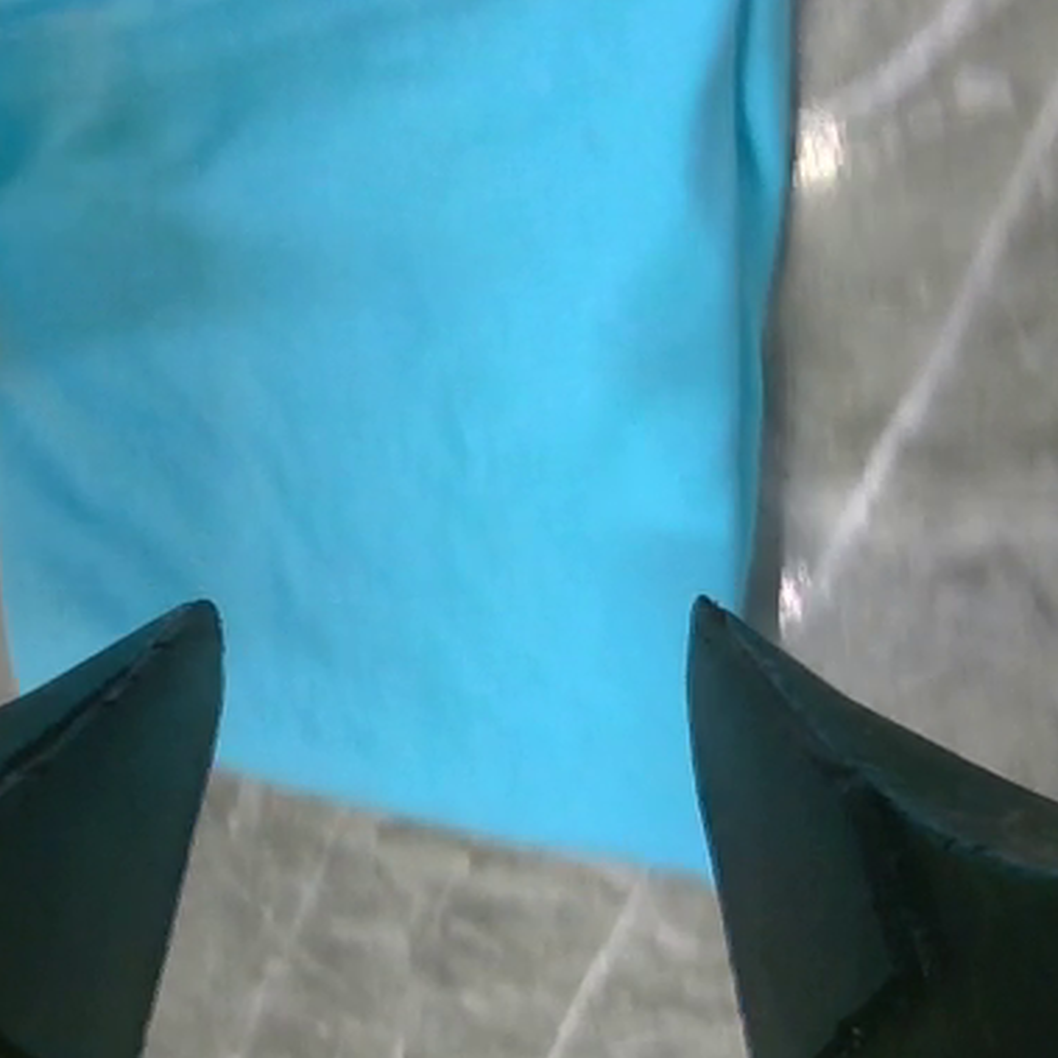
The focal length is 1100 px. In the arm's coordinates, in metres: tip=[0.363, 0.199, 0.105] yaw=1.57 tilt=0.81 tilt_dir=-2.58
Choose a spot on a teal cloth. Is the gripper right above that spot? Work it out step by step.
Teal cloth: at (369, 166)
Where the gripper would land: (666, 511)
Error right in the image ≈ -0.065 m
Error up in the image ≈ 0.069 m
Image right, in the arm's axes = (cos(yaw), sin(yaw)) = (cos(1.57), sin(1.57)) = (0.001, 1.000)
Image up, in the arm's axes = (-sin(yaw), cos(yaw)) = (-1.000, 0.001)
Move = error right × image right + error up × image up = -0.065 × (0.001, 1.000) + 0.069 × (-1.000, 0.001) = (-0.069, -0.065) m
Target = tip + move = (0.363, 0.199) + (-0.069, -0.065) = (0.294, 0.134) m
Length of the move = √((-0.069)² + (-0.065)²) = 0.095 m
Lined up (within 0.02 m)? 0.095 ≥ 0.02, so no
